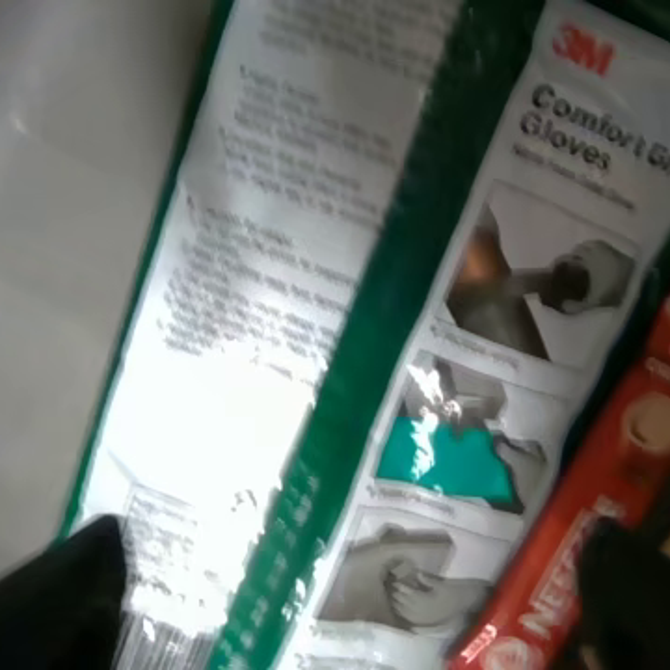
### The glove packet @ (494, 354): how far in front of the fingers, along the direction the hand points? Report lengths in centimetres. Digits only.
7.8

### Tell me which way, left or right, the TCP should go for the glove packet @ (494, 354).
right

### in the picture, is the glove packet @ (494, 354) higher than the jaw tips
yes

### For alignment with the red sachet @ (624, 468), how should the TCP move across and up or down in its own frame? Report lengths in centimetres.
right: 8.3, then down: 4.2

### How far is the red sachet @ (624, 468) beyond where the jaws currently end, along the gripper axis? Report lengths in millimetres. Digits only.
73

